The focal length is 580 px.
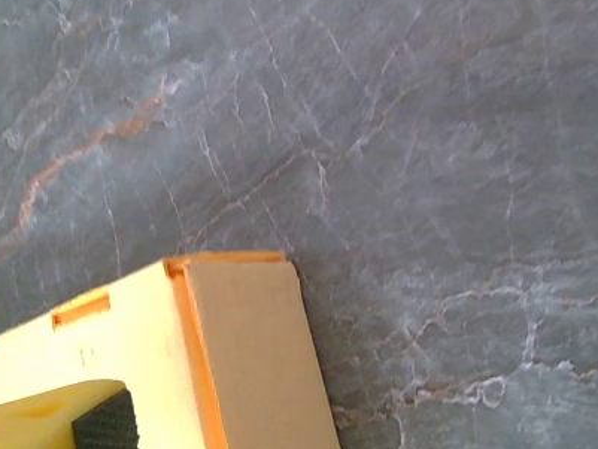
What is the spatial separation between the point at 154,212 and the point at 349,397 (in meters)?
0.083

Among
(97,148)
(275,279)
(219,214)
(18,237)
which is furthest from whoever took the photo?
(18,237)

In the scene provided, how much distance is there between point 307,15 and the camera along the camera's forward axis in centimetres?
15.1

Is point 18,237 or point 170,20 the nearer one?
point 170,20

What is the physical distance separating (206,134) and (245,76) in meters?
0.021

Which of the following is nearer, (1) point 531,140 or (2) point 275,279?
(1) point 531,140

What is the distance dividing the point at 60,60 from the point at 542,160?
173 millimetres

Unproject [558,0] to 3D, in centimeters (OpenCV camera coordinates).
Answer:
(5.4, -4.7, 11.3)

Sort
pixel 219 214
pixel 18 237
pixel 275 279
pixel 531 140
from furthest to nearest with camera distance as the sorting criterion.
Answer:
pixel 18 237, pixel 219 214, pixel 275 279, pixel 531 140

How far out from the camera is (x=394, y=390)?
0.441ft

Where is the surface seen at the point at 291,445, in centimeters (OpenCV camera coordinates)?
(-0.1, 4.6, 12.7)

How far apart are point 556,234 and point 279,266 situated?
65mm

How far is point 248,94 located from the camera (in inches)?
6.39

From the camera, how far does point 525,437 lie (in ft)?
0.383

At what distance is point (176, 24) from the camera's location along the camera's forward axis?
18.0cm

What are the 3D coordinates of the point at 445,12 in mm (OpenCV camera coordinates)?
(33, -49, 128)

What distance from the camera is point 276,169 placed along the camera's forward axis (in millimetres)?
156

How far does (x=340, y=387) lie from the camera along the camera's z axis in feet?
0.468

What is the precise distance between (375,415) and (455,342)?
2.7 centimetres

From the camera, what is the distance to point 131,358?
0.407 ft

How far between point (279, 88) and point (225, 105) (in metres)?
0.019

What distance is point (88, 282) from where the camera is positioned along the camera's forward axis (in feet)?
0.658
